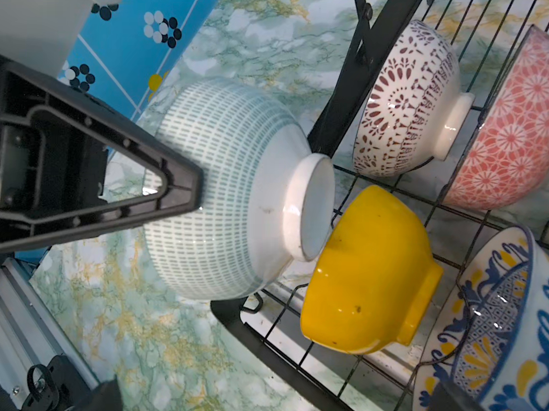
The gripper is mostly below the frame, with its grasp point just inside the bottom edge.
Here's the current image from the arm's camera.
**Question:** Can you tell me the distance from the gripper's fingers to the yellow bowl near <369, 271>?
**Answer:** about 0.113 metres

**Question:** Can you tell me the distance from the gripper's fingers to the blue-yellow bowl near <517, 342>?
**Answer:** about 0.109 metres

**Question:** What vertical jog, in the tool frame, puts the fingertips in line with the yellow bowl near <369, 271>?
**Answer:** 0.025 metres down

